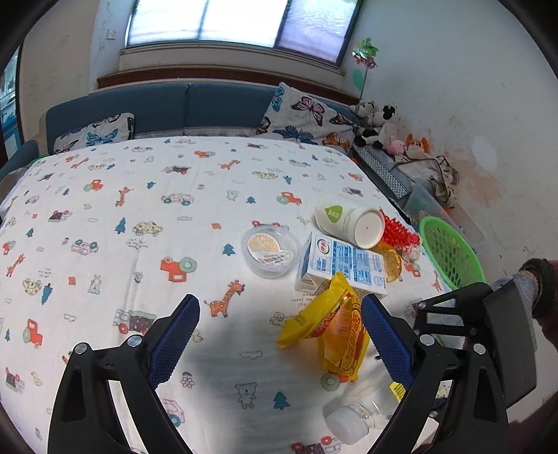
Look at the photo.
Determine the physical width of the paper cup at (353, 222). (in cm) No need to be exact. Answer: 5 centimetres
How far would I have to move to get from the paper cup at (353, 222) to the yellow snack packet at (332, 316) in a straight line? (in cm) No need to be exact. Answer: 12 centimetres
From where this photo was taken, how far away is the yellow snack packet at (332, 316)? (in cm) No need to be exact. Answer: 19 centimetres
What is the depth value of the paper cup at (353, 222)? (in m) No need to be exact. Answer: 0.25 metres
